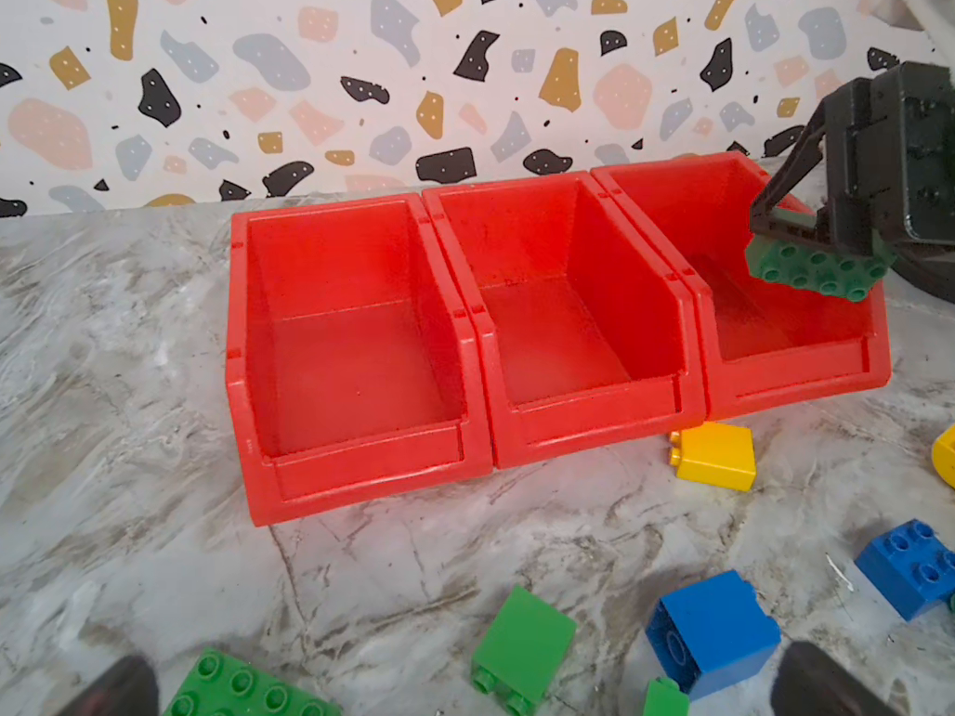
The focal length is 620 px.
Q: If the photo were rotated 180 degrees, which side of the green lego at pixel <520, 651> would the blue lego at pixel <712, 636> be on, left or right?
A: left
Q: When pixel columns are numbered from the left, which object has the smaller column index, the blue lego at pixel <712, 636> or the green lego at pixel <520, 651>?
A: the green lego
